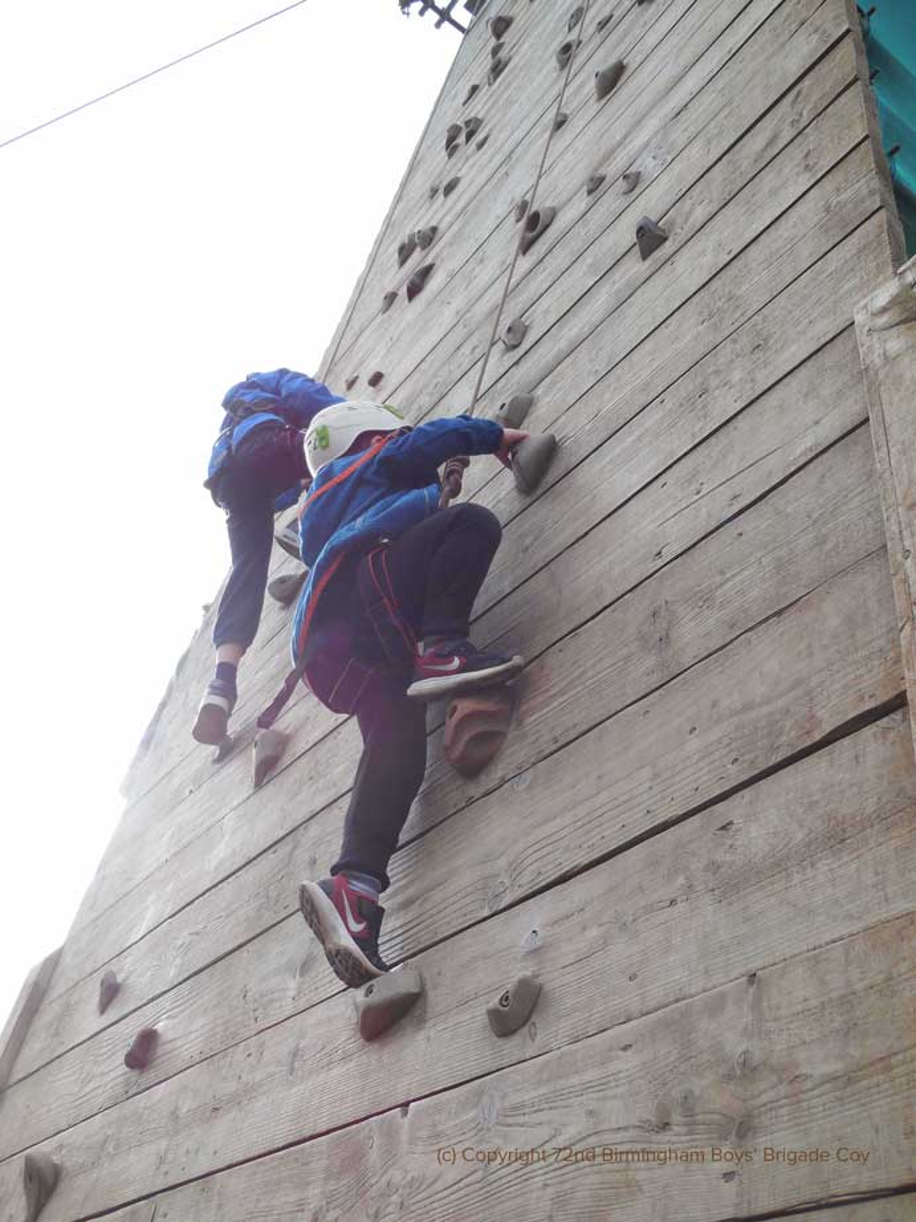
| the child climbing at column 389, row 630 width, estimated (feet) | 1.5 |
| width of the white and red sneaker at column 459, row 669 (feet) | 0.3 |
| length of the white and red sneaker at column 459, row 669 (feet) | 0.7 |
